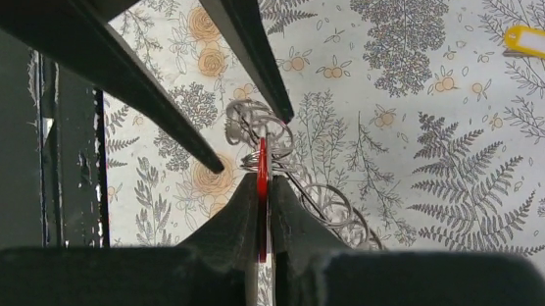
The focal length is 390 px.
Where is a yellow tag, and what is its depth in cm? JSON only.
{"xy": [535, 43], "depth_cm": 32.0}
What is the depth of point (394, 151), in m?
0.333
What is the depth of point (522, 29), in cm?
32.3
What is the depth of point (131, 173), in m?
0.369
